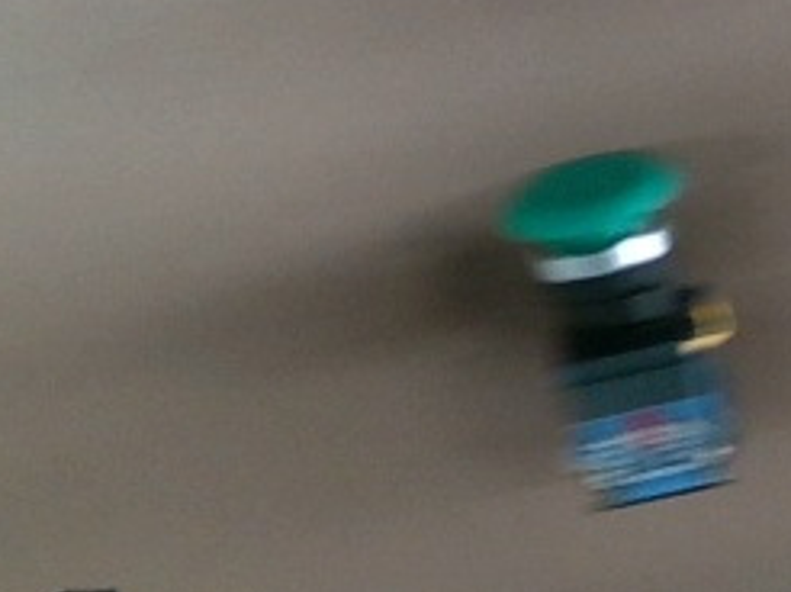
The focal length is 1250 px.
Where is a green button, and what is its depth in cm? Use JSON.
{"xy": [580, 207], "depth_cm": 27.8}
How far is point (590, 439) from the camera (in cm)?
29.3
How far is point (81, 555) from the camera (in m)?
0.336
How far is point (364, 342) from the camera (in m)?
0.317
